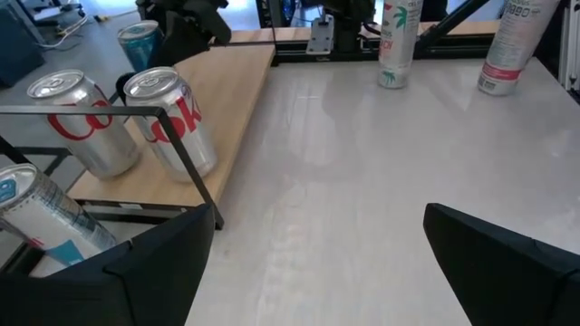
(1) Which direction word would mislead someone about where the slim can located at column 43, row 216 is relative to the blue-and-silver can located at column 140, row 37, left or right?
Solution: Right.
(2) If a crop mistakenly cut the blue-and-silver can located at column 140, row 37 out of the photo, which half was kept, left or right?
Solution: Right.
